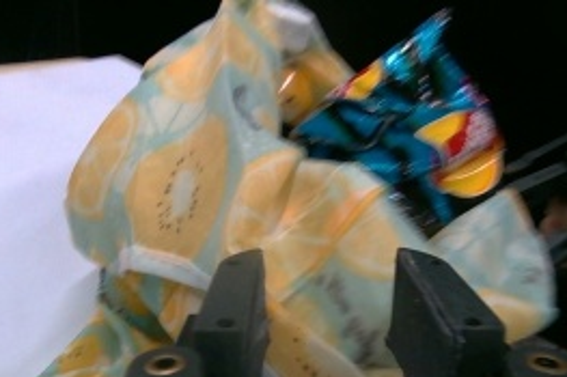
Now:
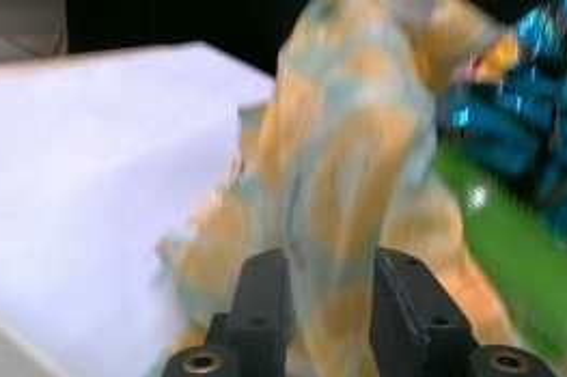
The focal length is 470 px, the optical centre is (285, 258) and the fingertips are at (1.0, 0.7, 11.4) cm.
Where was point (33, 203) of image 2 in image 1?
out of view
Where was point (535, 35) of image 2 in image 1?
[397, 66]
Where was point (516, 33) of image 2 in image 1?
[383, 63]
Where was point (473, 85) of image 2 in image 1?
[338, 101]
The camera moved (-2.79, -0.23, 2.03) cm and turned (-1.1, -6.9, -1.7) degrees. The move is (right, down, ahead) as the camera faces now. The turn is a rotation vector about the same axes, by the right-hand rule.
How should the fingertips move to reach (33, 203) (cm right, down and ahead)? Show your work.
Same point in image 1: out of view, so can't triangulate
Depth by eye ≈ 28.4 cm
Right of the camera = (x - centre x) × depth / focal length = (33 - 285) × 28.4 / 470 = -15.2 cm
Down from the camera = (y - centre y) × depth / focal length = (203 - 258) × 28.4 / 470 = -3.3 cm
From the fingertips = (right, down, depth) - fingertips = (-15.2, -3.3, 28.4) - (1.0, 0.7, 11.4) = (-16.2, -4.0, 17.0) cm
Would the fingertips close on that exact spot? no
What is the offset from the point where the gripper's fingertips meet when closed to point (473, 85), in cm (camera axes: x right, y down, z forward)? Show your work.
Same point in image 1: (338, 101)
Lens distortion: small
Without the rotation = (338, 101) rotated by (1.1, 6.9, 1.7) degrees = (402, 90)
Parallax in x = 402 - 473 = -71 px
Pixels from centre = 402 - 285 = 117 px
Depth = (focal length × move right - pixels from centre × move ahead) / parallax = (470 × (-2.79) - 117 × 2.03) / (-71) = (-1311.3 - 237.51) / (-71) = -1548.81 / (-71) = 21.8 cm
Right of the camera = (x - centre x) × depth / focal length = (473 - 285) × 21.8 / 470 = 8.7 cm
Down from the camera = (y - centre y) × depth / focal length = (85 - 258) × 21.8 / 470 = -8.0 cm
From the fingertips = (right, down, depth) - fingertips = (8.7, -8.0, 21.8) - (1.0, 0.7, 11.4) = (7.7, -8.7, 10.4) cm
Would the fingertips close on that exact spot? no
